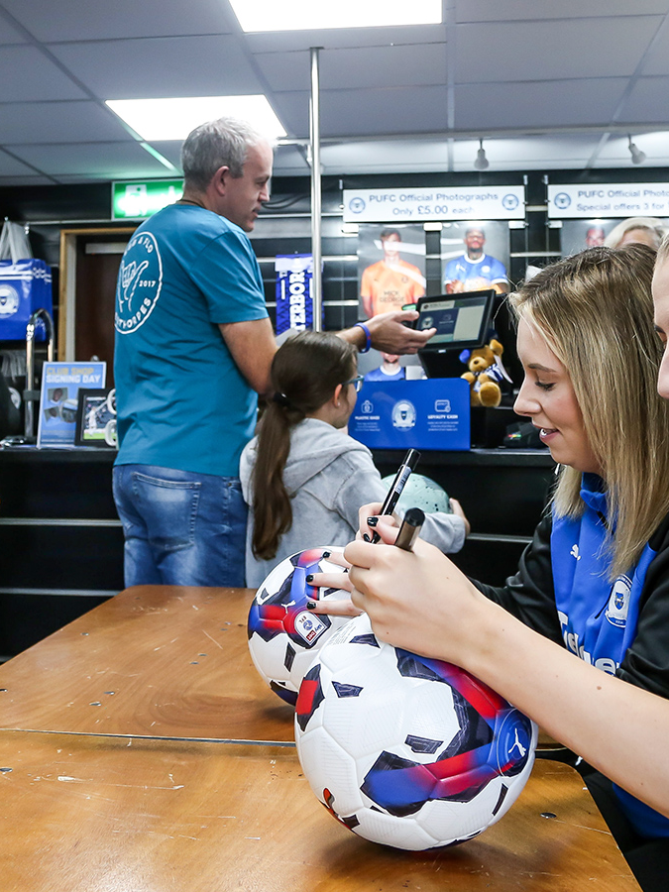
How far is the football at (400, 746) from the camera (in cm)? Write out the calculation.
Opposite edges: (298, 691), (512, 805)
Real size ≈ 21.0 cm
Size in pixels = √((512 - 298)² + (805 - 691)²) = 242 px
Focal length ≈ 930 px
Distance from the camera = focal length × real size / size in pixels = 930 × 21.0 / 242 = 80.7 cm
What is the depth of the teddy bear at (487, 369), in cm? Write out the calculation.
Opposite edges: (492, 338), (492, 408)
Real size ≈ 23.1 cm
Size in pixels = 408 - 338 = 70 px
Distance from the camera = focal length × real size / size in pixels = 930 × 23.1 / 70 = 306.9 cm
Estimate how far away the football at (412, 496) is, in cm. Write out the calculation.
Opposite edges: (381, 478), (451, 512)
Real size ≈ 21.0 cm
Size in pixels = √((451 - 381)² + (512 - 478)²) = 78 px
Distance from the camera = focal length × real size / size in pixels = 930 × 21.0 / 78 = 250.4 cm
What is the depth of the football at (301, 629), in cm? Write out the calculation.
Opposite edges: (339, 548), (257, 670)
Real size ≈ 19.5 cm
Size in pixels = √((339 - 257)² + (670 - 548)²) = 147 px
Distance from the camera = focal length × real size / size in pixels = 930 × 19.5 / 147 = 123.4 cm
